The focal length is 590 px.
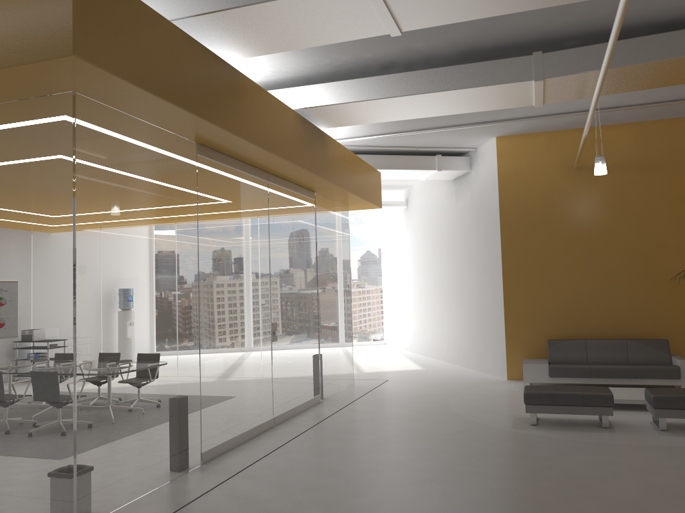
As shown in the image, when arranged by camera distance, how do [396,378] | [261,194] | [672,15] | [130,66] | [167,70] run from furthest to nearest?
[396,378]
[261,194]
[672,15]
[167,70]
[130,66]

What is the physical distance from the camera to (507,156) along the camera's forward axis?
11.0 meters

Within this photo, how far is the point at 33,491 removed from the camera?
445 centimetres

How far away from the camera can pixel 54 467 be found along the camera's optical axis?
14.4 feet

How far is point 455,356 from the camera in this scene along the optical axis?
13.2 metres

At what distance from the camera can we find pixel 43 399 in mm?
4461

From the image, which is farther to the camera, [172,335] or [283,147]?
[283,147]

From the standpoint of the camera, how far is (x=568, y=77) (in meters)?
6.64

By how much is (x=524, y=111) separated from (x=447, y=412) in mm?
4905

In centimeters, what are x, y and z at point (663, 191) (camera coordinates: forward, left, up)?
(1015, -550, 112)

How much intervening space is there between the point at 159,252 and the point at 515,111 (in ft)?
21.1

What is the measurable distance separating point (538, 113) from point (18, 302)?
807cm

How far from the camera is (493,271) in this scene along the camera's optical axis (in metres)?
11.3

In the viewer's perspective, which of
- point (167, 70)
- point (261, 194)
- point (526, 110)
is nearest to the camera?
point (167, 70)

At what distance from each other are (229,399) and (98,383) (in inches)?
83.1

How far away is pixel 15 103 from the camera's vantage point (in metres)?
4.69

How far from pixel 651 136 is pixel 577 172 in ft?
4.33

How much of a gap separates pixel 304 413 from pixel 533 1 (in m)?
5.93

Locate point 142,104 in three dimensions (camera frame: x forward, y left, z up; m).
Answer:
(4.89, 1.65, 1.25)

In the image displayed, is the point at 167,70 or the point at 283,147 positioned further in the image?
the point at 283,147

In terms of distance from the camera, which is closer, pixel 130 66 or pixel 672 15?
pixel 130 66

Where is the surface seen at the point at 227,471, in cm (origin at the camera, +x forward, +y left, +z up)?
(569, 110, -207)

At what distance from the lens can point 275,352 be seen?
776 cm
